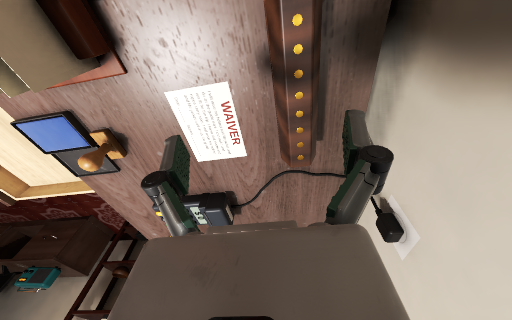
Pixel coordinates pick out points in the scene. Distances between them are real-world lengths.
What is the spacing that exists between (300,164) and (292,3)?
20.3 centimetres

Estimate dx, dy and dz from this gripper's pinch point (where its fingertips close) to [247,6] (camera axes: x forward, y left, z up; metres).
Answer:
(0.069, 0.014, 0.166)

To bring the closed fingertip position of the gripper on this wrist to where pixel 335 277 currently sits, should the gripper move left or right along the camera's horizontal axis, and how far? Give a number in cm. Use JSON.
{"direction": "right", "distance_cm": 1.7}

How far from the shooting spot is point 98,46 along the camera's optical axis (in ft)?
0.770

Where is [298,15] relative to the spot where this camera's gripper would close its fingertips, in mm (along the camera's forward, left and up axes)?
(21, -37, 118)

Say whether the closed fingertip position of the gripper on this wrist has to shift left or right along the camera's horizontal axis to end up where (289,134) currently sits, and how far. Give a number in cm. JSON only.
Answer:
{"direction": "right", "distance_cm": 4.4}

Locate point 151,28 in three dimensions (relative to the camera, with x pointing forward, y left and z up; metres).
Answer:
(0.243, 0.136, 0.172)

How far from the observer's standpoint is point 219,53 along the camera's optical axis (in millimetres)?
260

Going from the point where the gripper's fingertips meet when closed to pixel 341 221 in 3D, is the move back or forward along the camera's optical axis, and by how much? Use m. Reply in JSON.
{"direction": "back", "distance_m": 0.077}

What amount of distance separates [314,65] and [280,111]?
0.070 metres

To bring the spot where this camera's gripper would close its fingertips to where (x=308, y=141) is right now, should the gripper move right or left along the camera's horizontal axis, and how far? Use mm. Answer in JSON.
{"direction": "right", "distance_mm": 73}

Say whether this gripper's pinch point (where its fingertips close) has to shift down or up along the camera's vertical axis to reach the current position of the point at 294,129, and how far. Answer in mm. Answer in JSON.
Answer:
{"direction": "up", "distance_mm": 22}

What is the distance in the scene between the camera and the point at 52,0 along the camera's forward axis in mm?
196

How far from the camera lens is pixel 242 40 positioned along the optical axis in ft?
0.818

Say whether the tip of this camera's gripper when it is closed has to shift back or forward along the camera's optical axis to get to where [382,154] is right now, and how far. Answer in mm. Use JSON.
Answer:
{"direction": "back", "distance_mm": 61}

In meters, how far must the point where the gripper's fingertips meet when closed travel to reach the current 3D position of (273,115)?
0.174

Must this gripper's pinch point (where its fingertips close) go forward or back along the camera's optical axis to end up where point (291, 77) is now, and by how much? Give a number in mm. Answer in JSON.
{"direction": "forward", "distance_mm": 58}

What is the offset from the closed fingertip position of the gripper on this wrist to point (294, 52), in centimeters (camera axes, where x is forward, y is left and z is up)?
(4.1, -3.7, 9.4)

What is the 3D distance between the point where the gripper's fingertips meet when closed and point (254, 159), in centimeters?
22.8

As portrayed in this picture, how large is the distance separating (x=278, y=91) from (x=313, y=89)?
0.142ft
